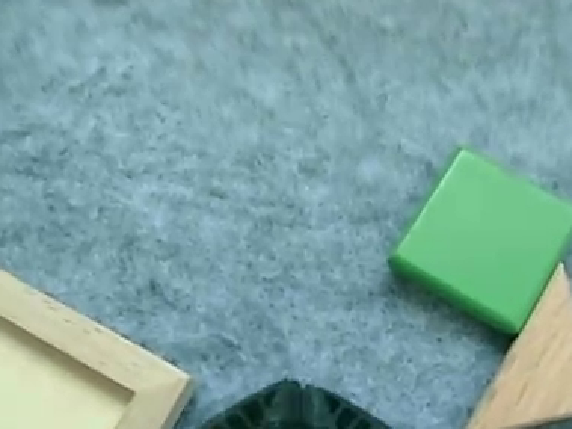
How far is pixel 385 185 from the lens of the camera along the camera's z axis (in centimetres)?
17.9

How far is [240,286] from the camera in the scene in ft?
0.57

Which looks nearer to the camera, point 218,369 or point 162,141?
point 218,369

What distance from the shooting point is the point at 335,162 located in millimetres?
183

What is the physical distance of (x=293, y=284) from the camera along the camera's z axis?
173 millimetres

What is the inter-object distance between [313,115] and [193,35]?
43 mm

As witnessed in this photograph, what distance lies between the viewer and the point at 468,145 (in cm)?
18.0

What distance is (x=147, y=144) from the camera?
0.19 meters

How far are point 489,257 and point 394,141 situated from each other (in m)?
0.04

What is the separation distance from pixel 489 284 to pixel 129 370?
88mm

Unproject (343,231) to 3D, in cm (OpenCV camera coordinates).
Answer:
(1.5, 0.4, 17.6)

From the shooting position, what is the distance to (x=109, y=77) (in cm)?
20.0

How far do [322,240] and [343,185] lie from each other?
16mm

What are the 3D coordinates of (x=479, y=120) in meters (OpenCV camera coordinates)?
(0.052, -0.025, 0.182)

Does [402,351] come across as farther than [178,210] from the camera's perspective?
No

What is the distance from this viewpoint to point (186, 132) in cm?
19.1
